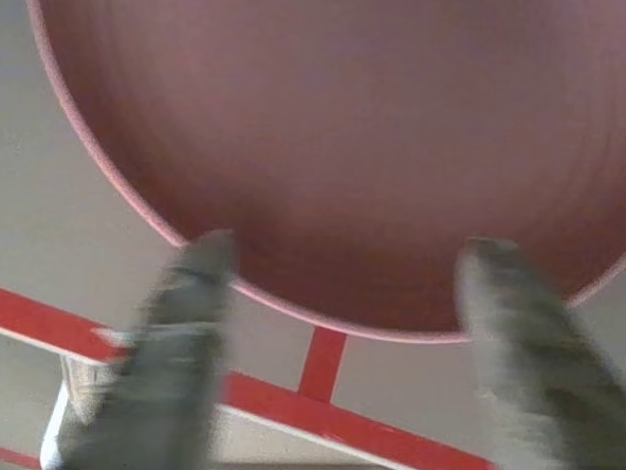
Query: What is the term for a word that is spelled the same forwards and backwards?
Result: Such a word is called a palindrome.
Query: I'd like the distance from the camera to point column 123, row 30. Report lengths in cm.
Result: 18.1 cm.
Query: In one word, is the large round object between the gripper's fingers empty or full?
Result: Empty
Query: Check whether the distance from the camera to the dish at column 354, row 100 exceeds 40 cm.
Result: Nope.
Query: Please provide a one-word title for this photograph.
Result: Reaching
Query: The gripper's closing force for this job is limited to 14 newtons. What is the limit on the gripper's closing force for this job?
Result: The closing force is limited to 14 newtons.
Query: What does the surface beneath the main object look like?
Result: A plain greyish surface with red stripes
